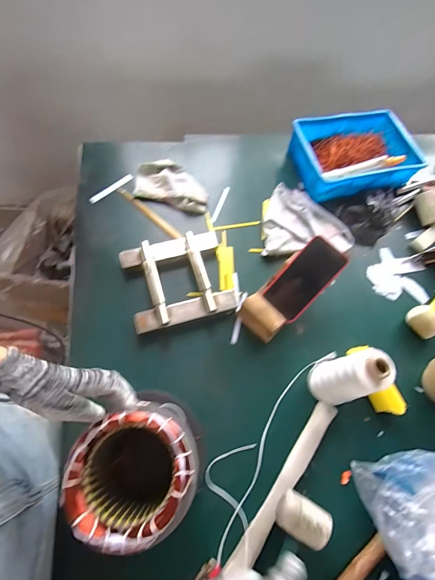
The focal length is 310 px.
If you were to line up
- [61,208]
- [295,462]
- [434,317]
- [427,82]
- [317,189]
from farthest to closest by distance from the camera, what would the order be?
1. [427,82]
2. [61,208]
3. [317,189]
4. [434,317]
5. [295,462]

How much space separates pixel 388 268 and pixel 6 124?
1.582m

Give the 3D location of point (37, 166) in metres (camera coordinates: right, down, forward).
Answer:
(-0.848, -0.585, 1.470)

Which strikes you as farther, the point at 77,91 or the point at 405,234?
the point at 77,91

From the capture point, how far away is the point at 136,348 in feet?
1.867

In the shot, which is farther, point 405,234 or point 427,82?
point 427,82

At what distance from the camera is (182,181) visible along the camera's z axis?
72.3 centimetres

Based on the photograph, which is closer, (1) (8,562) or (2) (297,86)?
(1) (8,562)

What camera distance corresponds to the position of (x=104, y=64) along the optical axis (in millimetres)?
1162

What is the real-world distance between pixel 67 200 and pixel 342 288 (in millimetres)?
1006

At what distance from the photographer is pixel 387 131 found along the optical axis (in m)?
0.793

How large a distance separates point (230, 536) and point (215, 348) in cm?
29.0

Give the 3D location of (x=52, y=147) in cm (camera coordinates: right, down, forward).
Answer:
(-75.5, -65.4, 142.7)

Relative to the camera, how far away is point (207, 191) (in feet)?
2.393

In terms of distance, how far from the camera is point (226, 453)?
20.09 inches

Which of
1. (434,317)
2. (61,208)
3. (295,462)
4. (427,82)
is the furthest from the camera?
(427,82)

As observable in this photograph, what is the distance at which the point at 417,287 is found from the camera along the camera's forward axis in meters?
0.680

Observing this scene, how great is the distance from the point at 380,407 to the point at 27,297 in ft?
3.209

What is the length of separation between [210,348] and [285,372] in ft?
0.487

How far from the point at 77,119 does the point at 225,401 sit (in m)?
1.372

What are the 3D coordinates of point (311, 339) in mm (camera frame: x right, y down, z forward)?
(186, 98, 606)

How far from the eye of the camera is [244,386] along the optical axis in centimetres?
56.3

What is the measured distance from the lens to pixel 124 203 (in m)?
0.700
